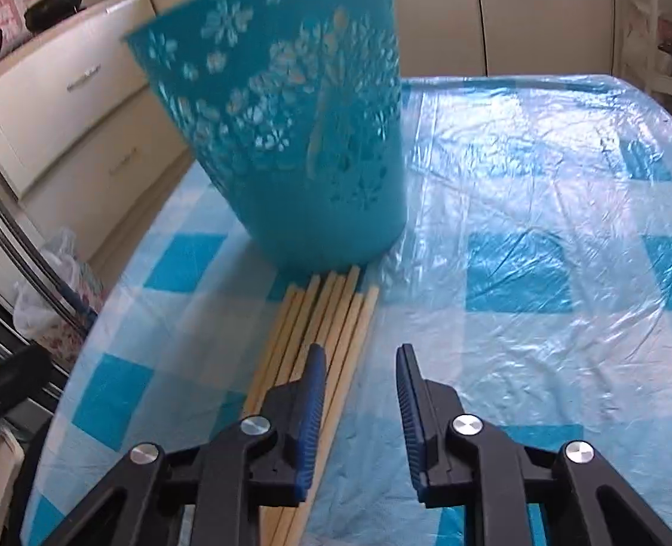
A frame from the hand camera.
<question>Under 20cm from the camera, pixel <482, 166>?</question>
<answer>nope</answer>
